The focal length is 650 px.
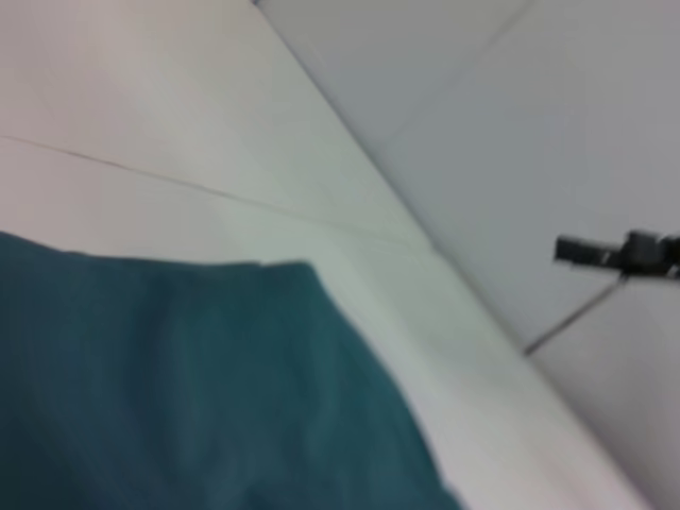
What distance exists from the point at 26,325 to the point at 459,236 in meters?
0.747

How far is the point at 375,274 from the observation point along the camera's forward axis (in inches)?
27.02

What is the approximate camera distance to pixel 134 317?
36.4cm

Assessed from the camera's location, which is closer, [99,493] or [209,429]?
[99,493]

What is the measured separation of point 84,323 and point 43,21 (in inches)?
12.58

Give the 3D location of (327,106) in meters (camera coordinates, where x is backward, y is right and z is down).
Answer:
(-1.060, -0.008, -0.250)

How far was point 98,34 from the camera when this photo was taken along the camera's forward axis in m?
0.593

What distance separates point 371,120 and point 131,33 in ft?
1.590

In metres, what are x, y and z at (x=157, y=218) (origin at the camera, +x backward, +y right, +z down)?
(-0.454, -0.122, -0.029)

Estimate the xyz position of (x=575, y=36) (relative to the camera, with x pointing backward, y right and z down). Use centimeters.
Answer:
(-90.5, 33.5, -30.9)

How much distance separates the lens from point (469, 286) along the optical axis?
930 mm

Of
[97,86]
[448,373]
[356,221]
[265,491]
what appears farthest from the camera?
[356,221]

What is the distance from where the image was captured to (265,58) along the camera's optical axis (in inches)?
38.24

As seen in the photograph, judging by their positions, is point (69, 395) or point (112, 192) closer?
point (69, 395)

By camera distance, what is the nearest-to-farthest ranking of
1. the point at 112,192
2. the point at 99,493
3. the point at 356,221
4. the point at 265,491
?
the point at 99,493
the point at 265,491
the point at 112,192
the point at 356,221

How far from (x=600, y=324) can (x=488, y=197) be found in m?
0.237

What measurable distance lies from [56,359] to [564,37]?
0.837 m

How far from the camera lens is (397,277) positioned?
2.405ft

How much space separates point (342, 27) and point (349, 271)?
609mm

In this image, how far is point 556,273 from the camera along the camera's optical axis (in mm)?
895

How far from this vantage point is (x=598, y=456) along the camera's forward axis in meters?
0.795

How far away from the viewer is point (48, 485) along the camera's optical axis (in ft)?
0.844

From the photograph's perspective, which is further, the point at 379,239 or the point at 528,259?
the point at 528,259
